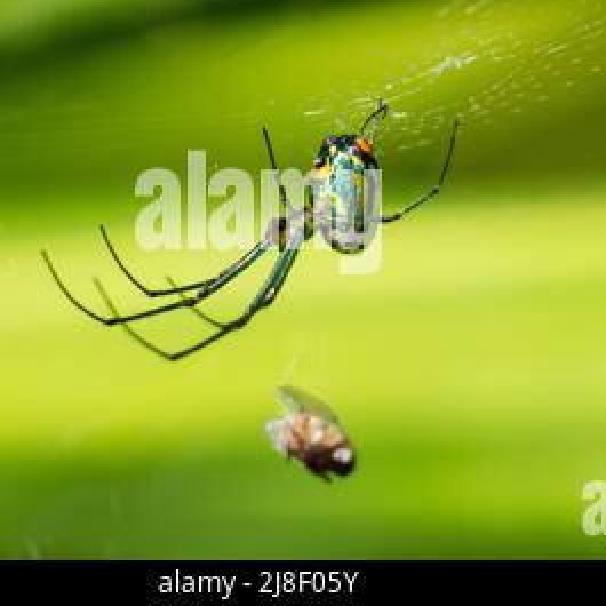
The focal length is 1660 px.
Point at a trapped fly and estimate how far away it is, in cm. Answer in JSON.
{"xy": [312, 435], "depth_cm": 5.7}
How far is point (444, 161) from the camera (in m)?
0.060
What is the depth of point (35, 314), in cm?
6.1
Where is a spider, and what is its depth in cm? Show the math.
Location: (284, 234)
Opposite edges: (106, 325), (458, 124)
Span in the image = sqrt((458 - 106)^2 + (325 - 124)^2) = 405 px
Physical span ≈ 1.6 cm
Depth = focal length * physical span / span in the image = 1660 * 1.6 / 405 = 6.6 cm
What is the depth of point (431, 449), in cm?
5.8
